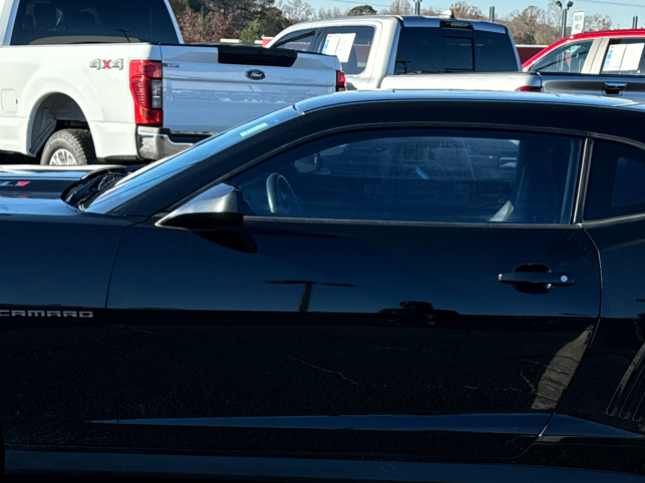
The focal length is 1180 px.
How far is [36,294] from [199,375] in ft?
1.91

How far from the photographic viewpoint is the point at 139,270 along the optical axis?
383 cm

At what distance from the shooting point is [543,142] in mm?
3877

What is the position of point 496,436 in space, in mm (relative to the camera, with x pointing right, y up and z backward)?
(554, -622, -3700)

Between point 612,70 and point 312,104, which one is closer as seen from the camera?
point 312,104

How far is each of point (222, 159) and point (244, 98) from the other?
499 centimetres

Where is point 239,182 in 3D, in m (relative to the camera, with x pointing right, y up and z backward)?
(-0.27, 0.19, -3.94)

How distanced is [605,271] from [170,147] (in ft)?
17.7

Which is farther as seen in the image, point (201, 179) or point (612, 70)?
point (612, 70)

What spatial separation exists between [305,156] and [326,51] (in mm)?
9403

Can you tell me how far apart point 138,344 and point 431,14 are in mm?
9481

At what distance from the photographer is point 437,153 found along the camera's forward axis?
154 inches

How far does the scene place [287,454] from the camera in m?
3.80

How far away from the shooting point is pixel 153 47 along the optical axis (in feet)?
28.4

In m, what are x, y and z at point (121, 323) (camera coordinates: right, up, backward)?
(-0.64, -0.26, -3.81)

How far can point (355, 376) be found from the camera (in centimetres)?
374

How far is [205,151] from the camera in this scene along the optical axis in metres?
4.07

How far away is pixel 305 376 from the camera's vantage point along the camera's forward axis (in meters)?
3.75

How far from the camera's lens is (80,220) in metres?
3.95

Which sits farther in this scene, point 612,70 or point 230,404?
point 612,70

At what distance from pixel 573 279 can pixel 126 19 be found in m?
8.11
